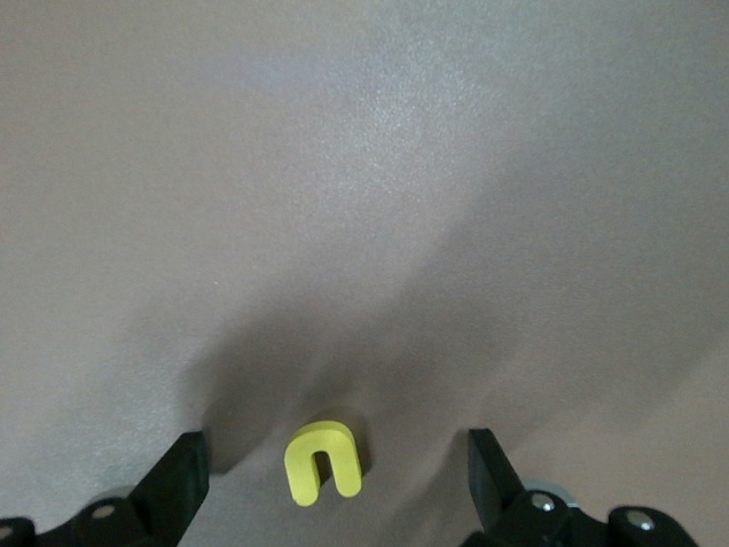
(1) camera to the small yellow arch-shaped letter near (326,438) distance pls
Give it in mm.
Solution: 139 mm
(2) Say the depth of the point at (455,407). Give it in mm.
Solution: 152 mm
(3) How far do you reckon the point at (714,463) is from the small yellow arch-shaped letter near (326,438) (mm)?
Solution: 138 mm
